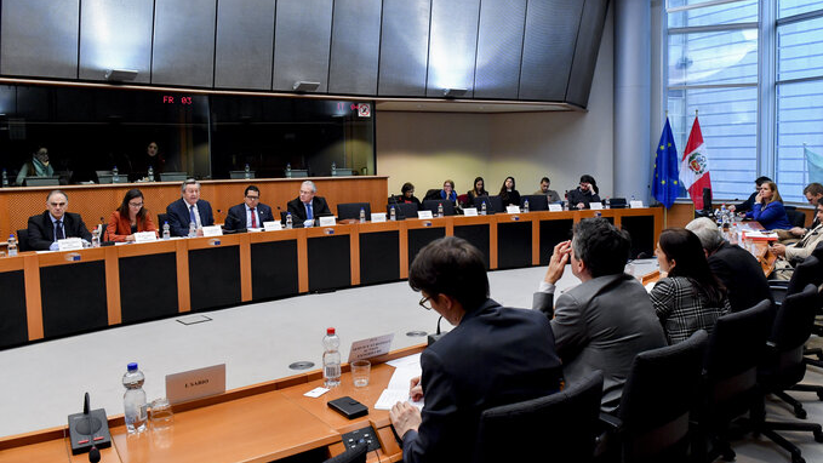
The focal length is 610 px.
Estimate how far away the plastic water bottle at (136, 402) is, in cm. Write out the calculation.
Endpoints: (131, 362), (138, 433)
Actual size ≈ 23.2 cm
Size in the image = √((138 − 131)² + (433 − 362)²) = 71 px
Distance from the camera = focal length × actual size / size in the image = 610 × 23.2 / 71 = 199.3 cm
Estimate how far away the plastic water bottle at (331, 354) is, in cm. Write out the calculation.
Endpoints: (331, 327), (331, 388)
Actual size ≈ 24.0 cm
Size in the image = 388 − 327 = 61 px
Distance from the camera = focal length × actual size / size in the image = 610 × 24.0 / 61 = 240.0 cm
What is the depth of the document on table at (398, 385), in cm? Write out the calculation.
Endpoints: (419, 353), (419, 407)
Actual size ≈ 21.0 cm
Size in the image = 407 − 353 = 54 px
Distance from the camera = focal length × actual size / size in the image = 610 × 21.0 / 54 = 237.2 cm
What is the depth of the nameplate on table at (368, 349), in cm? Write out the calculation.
Endpoints: (348, 353), (392, 344)
Actual size ≈ 18.7 cm
Size in the image = √((392 − 348)² + (353 − 344)²) = 45 px
Distance from the camera = focal length × actual size / size in the image = 610 × 18.7 / 45 = 253.5 cm
